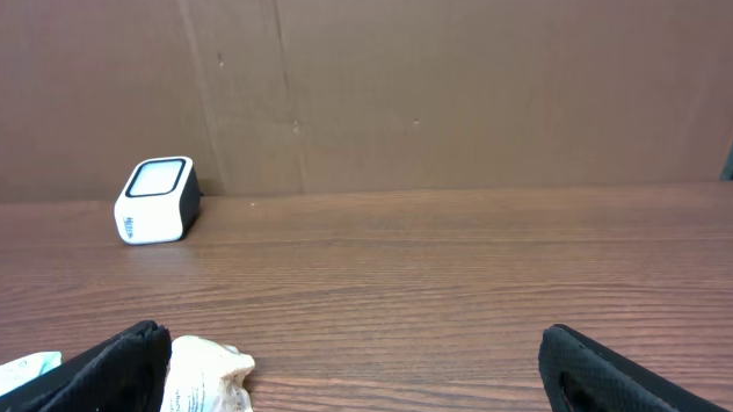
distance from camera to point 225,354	288mm
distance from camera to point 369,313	368mm
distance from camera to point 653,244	438mm
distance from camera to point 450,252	452mm
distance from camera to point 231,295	407mm
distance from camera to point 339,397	287mm
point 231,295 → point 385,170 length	318mm
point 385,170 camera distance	619mm
